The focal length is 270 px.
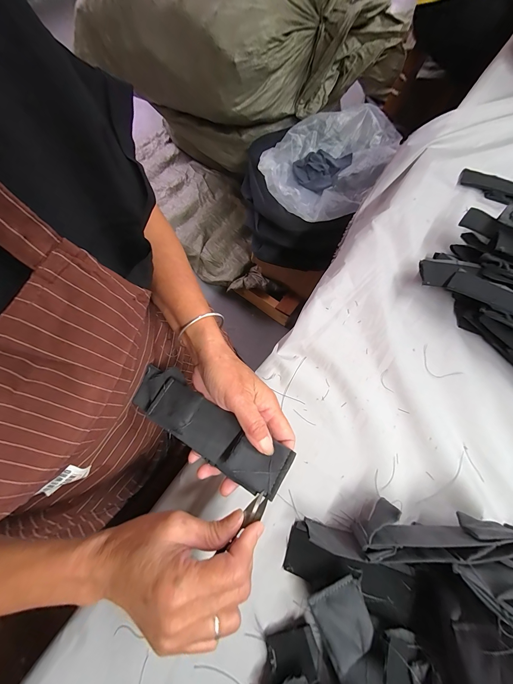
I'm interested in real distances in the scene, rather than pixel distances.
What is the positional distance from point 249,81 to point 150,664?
1.156 meters

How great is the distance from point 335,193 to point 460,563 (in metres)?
0.850

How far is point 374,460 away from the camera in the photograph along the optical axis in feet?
1.024

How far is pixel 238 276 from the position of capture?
1.143 metres

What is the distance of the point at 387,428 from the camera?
324 mm

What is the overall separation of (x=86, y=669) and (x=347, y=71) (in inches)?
52.45

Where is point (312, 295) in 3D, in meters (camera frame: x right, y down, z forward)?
(0.083, -0.069, 0.403)

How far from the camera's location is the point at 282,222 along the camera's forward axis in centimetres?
78.5

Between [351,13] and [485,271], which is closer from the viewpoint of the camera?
[485,271]

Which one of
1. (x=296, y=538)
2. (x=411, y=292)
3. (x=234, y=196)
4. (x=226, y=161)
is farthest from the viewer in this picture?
(x=234, y=196)

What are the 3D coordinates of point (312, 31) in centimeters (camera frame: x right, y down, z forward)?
(16.8, -92.7, 81.9)

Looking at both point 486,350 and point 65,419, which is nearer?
point 65,419

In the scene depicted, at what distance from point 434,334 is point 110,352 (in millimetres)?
395

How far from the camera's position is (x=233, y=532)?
21.7 cm

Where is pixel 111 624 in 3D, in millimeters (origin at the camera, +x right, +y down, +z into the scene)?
(-135, 262, 255)

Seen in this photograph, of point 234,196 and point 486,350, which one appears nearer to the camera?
point 486,350

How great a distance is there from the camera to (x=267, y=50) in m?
0.735

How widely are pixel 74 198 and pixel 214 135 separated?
3.561ft

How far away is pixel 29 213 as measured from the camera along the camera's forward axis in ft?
0.474

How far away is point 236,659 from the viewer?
25.0 centimetres

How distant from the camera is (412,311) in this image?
1.284ft

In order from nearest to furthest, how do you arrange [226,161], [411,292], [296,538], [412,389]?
1. [296,538]
2. [412,389]
3. [411,292]
4. [226,161]

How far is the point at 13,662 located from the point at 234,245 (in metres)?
1.218
